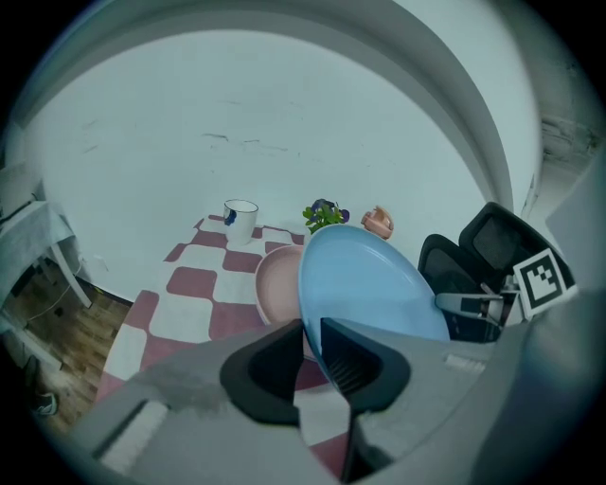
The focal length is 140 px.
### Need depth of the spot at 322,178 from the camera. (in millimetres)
The spot at 322,178 sits about 404 millimetres away.

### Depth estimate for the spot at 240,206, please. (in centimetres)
32.5 centimetres.

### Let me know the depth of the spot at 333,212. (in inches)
Maybe 13.4 inches.

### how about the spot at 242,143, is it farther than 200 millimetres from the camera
yes

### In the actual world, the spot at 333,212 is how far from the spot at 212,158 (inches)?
Best guess: 14.5 inches.

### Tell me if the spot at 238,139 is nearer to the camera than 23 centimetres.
no

